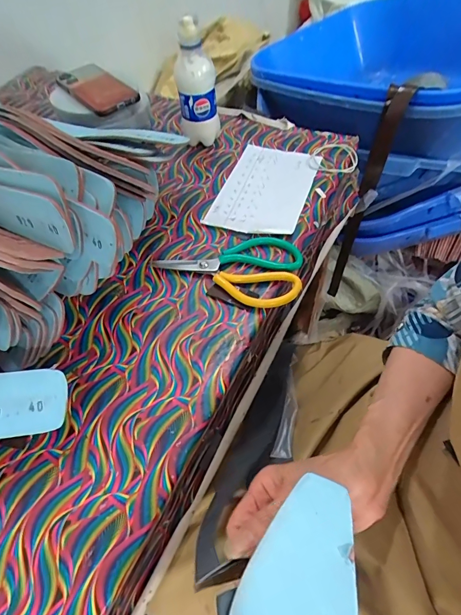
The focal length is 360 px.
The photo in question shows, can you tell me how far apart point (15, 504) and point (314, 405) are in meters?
0.344

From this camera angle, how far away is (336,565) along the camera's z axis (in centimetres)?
22.6

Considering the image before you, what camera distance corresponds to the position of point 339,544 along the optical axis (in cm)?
23.0

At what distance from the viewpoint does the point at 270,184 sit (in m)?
0.547

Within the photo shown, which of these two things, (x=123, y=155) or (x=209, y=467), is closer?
(x=209, y=467)

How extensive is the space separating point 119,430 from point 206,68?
0.493 meters

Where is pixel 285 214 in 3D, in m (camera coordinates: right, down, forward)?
(0.076, -0.129, 0.499)

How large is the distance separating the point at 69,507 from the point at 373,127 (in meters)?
0.876

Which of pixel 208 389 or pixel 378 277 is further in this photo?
pixel 378 277

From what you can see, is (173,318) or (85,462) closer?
(85,462)

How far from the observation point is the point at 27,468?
335 millimetres

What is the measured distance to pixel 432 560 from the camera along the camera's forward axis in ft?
1.036

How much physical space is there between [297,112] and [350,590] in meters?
0.814

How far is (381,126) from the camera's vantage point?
58.3 cm

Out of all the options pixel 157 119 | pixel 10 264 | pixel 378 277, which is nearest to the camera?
pixel 10 264

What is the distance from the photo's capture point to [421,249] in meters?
0.951

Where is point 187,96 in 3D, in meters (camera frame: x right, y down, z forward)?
(-0.062, -0.307, 0.522)

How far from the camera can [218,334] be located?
40.5cm

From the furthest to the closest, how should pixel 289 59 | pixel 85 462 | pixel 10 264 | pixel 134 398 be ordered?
pixel 289 59 > pixel 134 398 > pixel 85 462 > pixel 10 264

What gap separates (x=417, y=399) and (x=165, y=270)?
314mm

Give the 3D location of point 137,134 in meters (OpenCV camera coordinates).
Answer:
(-0.126, -0.233, 0.484)

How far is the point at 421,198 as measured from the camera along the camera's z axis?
70.1 centimetres

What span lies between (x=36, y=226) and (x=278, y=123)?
0.474 meters
